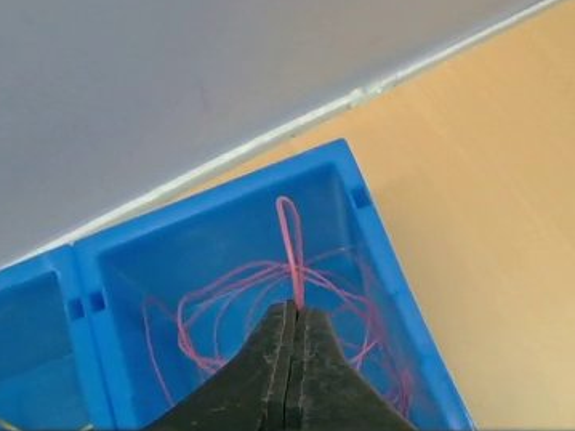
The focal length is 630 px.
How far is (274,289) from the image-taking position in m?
0.414

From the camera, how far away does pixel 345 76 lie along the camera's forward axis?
46.4 centimetres

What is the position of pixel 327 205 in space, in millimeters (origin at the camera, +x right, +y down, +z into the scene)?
(23, -5, 359)

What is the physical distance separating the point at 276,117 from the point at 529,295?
0.217 metres

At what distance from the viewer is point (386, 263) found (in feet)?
0.977

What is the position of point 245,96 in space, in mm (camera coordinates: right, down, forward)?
(-28, -80, 433)

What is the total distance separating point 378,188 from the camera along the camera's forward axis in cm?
44.1

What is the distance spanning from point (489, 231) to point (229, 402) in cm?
35.9

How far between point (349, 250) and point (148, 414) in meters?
0.157

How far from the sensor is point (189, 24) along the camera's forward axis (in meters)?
0.360

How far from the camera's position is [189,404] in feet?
0.285

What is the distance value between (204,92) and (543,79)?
0.249 m

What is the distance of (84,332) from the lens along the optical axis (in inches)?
11.99

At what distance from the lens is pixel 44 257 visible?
324mm

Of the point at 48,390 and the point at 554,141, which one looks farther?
the point at 554,141

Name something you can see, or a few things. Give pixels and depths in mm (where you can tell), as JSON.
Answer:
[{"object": "thin pink cable", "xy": [285, 228]}, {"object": "blue double bin", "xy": [207, 201], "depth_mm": 325}]

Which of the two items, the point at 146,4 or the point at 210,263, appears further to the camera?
the point at 210,263

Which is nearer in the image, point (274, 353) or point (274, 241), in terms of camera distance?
point (274, 353)
